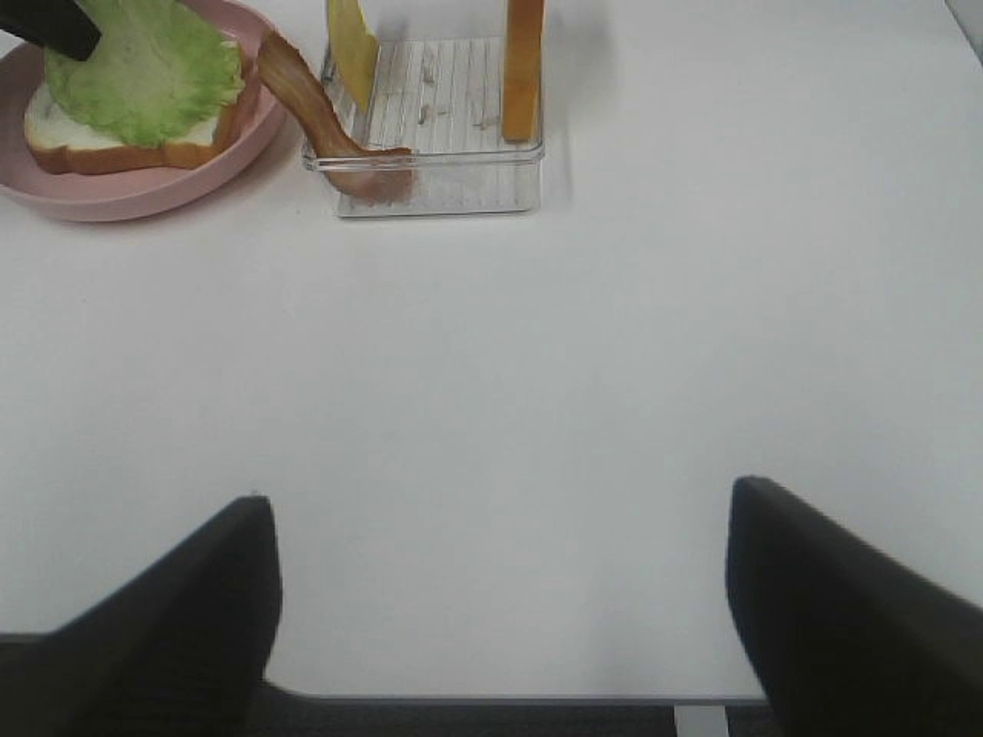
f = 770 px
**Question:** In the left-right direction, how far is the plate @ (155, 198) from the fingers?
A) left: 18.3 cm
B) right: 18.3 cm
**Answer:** A

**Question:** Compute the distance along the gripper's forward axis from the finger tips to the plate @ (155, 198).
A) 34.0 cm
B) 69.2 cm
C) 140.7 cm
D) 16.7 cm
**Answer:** A

